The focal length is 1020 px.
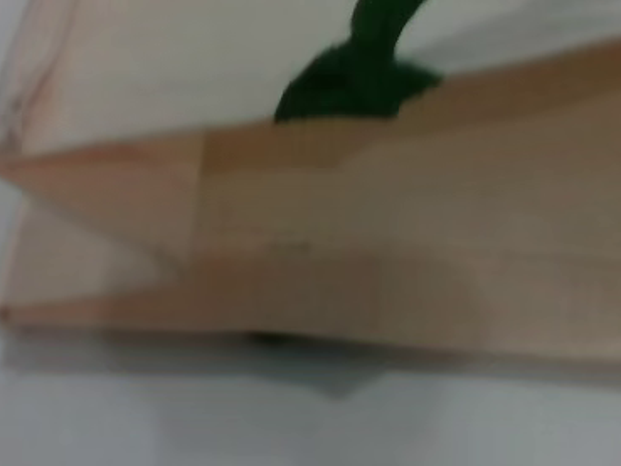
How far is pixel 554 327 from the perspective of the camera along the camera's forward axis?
0.29 metres

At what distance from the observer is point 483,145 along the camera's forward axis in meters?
0.32

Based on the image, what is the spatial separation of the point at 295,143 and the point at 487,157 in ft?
0.19

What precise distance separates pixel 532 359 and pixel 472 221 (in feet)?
0.14

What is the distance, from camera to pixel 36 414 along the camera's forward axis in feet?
0.86

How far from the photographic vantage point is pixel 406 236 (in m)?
0.29

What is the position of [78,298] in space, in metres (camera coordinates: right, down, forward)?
(-0.063, 0.018, 0.275)

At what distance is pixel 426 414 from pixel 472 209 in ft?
0.21

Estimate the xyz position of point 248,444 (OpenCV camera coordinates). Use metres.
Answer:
(-0.016, 0.054, 0.263)

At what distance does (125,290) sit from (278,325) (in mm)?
43

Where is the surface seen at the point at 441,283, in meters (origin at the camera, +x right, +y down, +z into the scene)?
(0.037, 0.014, 0.289)

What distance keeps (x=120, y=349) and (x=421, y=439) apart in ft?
0.27

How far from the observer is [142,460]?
0.26 meters

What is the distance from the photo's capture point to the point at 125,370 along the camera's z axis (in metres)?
0.27

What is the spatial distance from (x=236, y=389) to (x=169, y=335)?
0.02m

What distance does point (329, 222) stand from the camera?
11.59 inches

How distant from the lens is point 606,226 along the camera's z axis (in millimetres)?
305

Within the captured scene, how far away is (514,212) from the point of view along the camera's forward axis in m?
0.30
